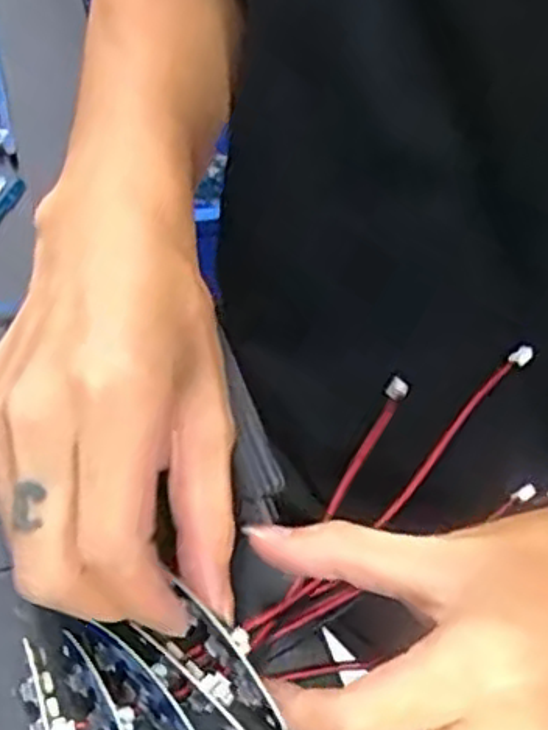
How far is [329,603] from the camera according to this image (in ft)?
0.95

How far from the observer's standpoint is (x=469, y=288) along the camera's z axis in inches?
14.39

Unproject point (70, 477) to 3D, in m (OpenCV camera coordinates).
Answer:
(-0.054, 0.030, 0.226)

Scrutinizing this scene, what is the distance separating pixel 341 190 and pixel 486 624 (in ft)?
0.65

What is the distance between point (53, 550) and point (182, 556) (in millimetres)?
45

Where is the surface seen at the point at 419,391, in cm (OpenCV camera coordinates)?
(6.1, 1.3, 38.1)

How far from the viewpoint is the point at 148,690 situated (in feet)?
0.84

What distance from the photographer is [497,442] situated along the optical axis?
0.35 metres

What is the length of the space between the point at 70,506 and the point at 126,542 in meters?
0.02

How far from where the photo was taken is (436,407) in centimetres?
37.6

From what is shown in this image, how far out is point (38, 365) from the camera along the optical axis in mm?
241

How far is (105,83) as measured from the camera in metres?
0.35

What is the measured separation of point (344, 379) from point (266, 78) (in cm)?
12.5

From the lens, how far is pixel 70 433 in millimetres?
226

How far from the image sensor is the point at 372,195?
1.198ft

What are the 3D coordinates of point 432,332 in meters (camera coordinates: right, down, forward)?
(0.064, -0.012, 0.376)
